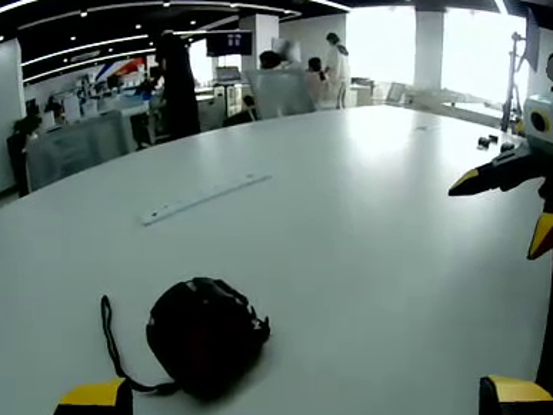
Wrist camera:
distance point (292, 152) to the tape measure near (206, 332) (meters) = 0.67
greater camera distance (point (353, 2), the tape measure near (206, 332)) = point (353, 2)
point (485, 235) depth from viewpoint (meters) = 0.40
